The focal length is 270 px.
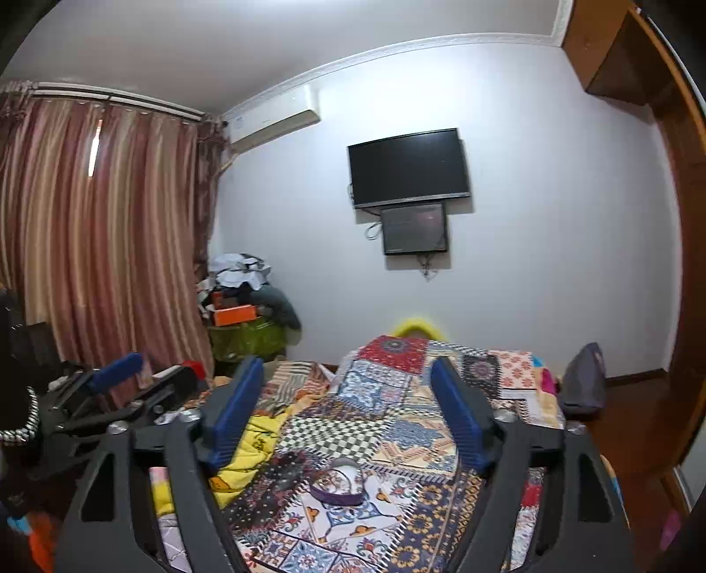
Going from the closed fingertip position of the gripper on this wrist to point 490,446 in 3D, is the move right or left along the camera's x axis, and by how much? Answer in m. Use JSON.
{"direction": "right", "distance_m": 0.051}

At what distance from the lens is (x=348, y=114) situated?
5.406 ft

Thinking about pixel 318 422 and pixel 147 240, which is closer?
pixel 318 422

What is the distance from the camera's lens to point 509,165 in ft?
4.196

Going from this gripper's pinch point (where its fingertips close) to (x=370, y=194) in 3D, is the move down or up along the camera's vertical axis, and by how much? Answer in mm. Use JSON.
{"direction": "up", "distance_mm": 640}

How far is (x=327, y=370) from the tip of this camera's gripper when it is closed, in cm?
119.6

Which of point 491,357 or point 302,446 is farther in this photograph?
point 491,357

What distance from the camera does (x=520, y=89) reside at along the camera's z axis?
3.654ft

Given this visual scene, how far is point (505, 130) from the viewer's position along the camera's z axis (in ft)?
4.074

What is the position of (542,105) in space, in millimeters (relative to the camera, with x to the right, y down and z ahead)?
(1268, -1195, 1077)

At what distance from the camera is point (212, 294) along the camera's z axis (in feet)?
6.036

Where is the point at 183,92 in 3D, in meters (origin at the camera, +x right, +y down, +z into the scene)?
(-1.344, -1.666, 1.522)

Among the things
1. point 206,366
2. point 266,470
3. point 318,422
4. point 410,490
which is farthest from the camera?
point 206,366

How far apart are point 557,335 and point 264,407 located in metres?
1.690

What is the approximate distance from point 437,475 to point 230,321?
1595 millimetres

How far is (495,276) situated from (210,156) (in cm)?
245.6

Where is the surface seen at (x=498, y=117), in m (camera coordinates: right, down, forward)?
(0.963, -1.081, 1.237)

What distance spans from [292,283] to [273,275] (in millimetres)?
187

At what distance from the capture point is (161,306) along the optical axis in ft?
5.452

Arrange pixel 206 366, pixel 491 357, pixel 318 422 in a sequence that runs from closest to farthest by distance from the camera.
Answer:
pixel 318 422, pixel 491 357, pixel 206 366

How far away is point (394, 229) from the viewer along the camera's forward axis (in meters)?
1.592

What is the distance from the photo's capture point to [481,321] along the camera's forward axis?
151.5cm

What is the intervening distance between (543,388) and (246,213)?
7.577 ft

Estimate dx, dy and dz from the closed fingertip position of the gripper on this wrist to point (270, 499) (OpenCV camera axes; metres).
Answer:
(-0.139, 0.356, 0.259)

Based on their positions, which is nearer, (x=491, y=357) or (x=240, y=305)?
(x=491, y=357)

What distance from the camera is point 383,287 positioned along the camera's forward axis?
1753 mm

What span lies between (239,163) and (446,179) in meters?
1.759
